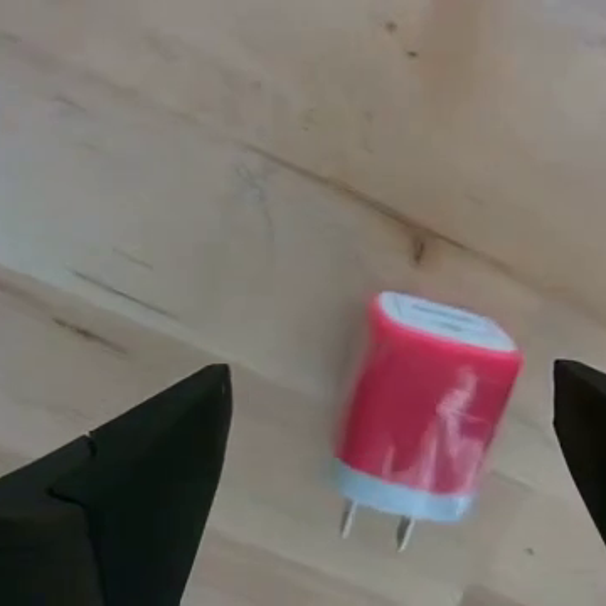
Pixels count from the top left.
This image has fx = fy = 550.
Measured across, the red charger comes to 29 mm.
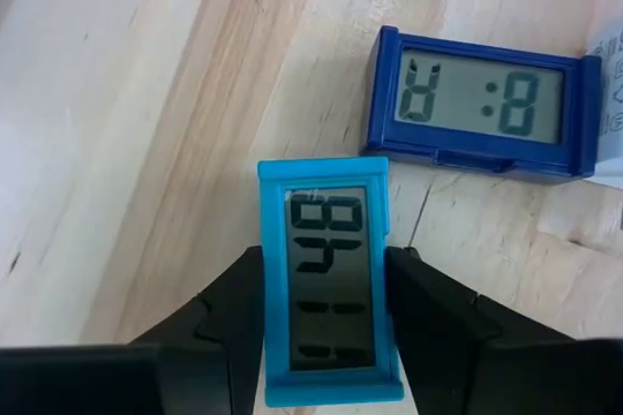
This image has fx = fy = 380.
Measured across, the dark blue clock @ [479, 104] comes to 35 mm.
